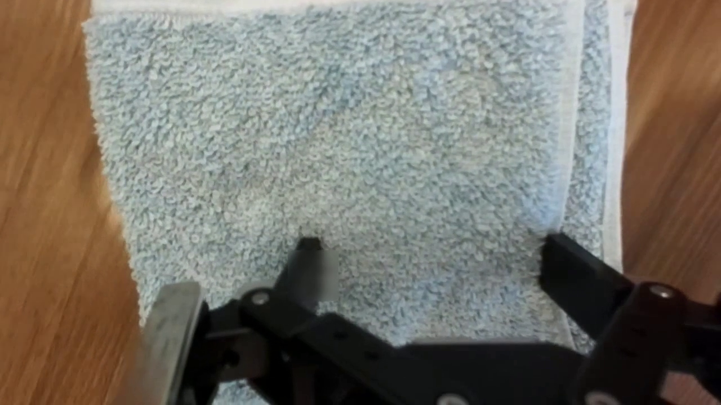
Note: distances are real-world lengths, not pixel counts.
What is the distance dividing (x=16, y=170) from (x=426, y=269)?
16.0 centimetres

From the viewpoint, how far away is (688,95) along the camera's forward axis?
0.154m

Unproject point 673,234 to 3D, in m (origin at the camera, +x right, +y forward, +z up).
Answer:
(0.124, 0.165, -0.012)

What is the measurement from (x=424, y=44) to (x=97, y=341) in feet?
0.566

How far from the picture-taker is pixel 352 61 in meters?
0.146

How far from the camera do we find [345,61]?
0.146 m

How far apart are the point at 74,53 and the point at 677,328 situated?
0.200m

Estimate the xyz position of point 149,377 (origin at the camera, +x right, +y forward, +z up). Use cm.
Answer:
(-4.2, 8.1, -3.4)

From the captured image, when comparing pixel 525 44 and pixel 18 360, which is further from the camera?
pixel 18 360

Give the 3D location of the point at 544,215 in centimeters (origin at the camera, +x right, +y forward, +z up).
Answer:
(6.9, 15.5, -0.4)

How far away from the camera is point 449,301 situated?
0.163 metres

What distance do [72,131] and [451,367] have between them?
6.11 inches

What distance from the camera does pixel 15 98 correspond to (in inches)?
5.95

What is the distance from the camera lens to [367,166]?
15.3cm

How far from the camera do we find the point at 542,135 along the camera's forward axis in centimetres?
15.0

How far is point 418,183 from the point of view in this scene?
0.505 ft

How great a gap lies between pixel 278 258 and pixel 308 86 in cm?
6.6

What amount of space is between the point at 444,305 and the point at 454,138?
6.6 centimetres

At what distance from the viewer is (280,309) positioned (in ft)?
0.342
